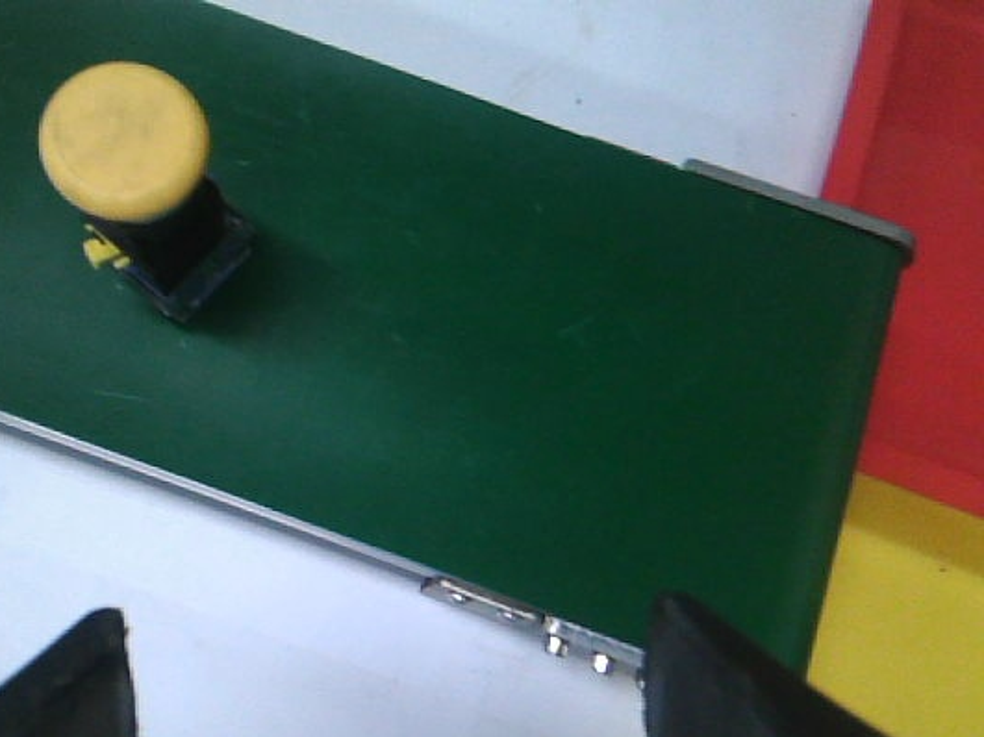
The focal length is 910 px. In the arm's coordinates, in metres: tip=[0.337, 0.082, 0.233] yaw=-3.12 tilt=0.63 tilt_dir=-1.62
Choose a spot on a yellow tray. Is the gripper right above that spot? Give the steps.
Yellow tray: pixel (910, 669)
Where the gripper would land: (377, 672)
Offset right in the image ≈ 0.189 m
Offset up in the image ≈ -0.002 m
Image right, in the arm's axes = (cos(yaw), sin(yaw)) = (cos(-3.12), sin(-3.12)) = (-1.000, -0.022)
Image up, in the arm's axes = (-sin(yaw), cos(yaw)) = (0.022, -1.000)
Move = offset right × image right + offset up × image up = 0.189 × (-1.000, -0.022) + (-0.002) × (0.022, -1.000) = (-0.189, -0.002) m
Target = tip + move = (0.337, 0.082) + (-0.189, -0.002) = (0.148, 0.080) m
Length of the move = √((-0.189)² + (-0.002)²) = 0.189 m
Lined up (within 0.02 m)? 0.189 ≥ 0.02, so no
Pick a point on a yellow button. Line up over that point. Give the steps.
Yellow button: pixel (141, 180)
Where the gripper would land: (377, 672)
Offset right in the image ≈ -0.052 m
Offset up in the image ≈ 0.105 m
Image right, in the arm's axes = (cos(yaw), sin(yaw)) = (cos(-3.12), sin(-3.12)) = (-1.000, -0.022)
Image up, in the arm's axes = (-sin(yaw), cos(yaw)) = (0.022, -1.000)
Move = offset right × image right + offset up × image up = -0.052 × (-1.000, -0.022) + 0.105 × (0.022, -1.000) = (0.054, -0.104) m
Target = tip + move = (0.337, 0.082) + (0.054, -0.104) = (0.391, -0.022) m
Length of the move = √(0.054² + (-0.104)²) = 0.117 m
Already lined up (within 0.02 m)? 0.117 ≥ 0.02, so no
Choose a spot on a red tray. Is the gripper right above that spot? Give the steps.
Red tray: pixel (929, 260)
Where the gripper would land: (377, 672)
Offset right in the image ≈ 0.220 m
Offset up in the image ≈ 0.152 m
Image right, in the arm's axes = (cos(yaw), sin(yaw)) = (cos(-3.12), sin(-3.12)) = (-1.000, -0.022)
Image up, in the arm's axes = (-sin(yaw), cos(yaw)) = (0.022, -1.000)
Move = offset right × image right + offset up × image up = 0.220 × (-1.000, -0.022) + 0.152 × (0.022, -1.000) = (-0.217, -0.157) m
Target = tip + move = (0.337, 0.082) + (-0.217, -0.157) = (0.120, -0.075) m
Length of the move = √((-0.217)² + (-0.157)²) = 0.268 m
Lined up (within 0.02 m)? 0.268 ≥ 0.02, so no
